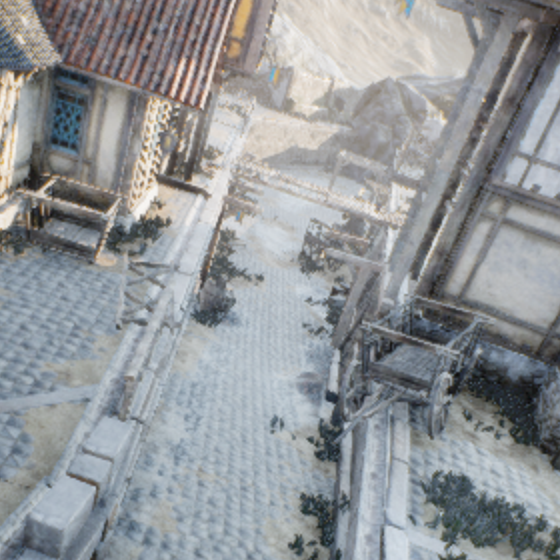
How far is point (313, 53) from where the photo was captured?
215 feet

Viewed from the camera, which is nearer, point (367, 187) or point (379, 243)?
point (379, 243)

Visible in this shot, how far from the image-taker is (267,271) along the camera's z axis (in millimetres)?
27105

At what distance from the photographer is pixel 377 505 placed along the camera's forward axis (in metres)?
8.75

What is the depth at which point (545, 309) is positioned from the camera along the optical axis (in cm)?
1351

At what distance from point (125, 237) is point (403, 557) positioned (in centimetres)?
998

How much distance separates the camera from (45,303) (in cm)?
1126

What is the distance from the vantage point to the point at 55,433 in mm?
8031

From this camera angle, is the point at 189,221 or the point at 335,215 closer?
the point at 189,221

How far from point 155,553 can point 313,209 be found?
110 ft

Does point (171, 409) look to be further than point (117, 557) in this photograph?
Yes

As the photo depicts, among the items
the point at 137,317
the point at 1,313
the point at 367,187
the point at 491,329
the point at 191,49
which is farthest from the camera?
the point at 367,187

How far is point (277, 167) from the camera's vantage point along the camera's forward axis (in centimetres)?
4870

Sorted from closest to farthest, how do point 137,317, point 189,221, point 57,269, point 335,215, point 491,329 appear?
point 137,317, point 57,269, point 491,329, point 189,221, point 335,215

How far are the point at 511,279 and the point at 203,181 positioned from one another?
13.0m

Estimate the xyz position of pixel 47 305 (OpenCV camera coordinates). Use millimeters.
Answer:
(-4144, 502, 11222)

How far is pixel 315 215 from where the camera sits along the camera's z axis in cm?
3921

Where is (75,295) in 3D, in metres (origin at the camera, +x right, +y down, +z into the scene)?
(-3.86, 0.35, 11.93)

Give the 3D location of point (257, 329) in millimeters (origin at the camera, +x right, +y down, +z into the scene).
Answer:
(-803, 1761, 21335)

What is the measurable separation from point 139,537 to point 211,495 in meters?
1.93

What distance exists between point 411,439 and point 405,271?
423 cm

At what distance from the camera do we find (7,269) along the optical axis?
39.5 feet

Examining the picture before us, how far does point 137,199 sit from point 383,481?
34.3 ft
